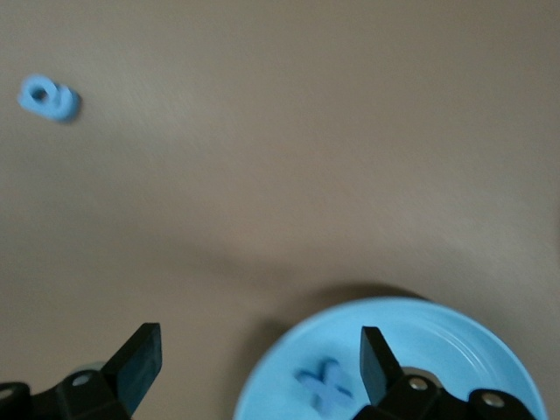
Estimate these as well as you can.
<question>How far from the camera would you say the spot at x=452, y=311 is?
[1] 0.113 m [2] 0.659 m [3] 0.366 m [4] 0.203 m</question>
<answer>[4]</answer>
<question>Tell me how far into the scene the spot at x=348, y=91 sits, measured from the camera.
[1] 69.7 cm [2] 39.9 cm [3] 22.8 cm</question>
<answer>[3]</answer>
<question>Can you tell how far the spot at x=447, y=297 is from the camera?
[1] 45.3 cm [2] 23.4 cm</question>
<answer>[2]</answer>
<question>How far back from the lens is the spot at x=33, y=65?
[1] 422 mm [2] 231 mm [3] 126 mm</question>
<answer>[2]</answer>
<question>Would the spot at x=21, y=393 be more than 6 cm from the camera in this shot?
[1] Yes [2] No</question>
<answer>[1]</answer>
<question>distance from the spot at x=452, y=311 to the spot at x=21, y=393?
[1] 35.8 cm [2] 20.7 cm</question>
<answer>[2]</answer>
